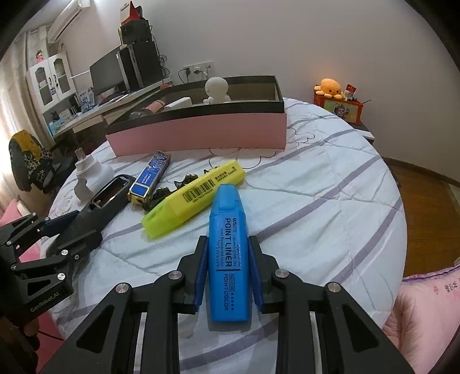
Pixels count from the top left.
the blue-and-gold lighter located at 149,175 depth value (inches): 7
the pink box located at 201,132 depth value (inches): 8
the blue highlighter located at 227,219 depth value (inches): 5
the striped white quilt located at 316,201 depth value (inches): 5
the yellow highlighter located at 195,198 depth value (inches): 6
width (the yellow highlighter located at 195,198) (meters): 0.03
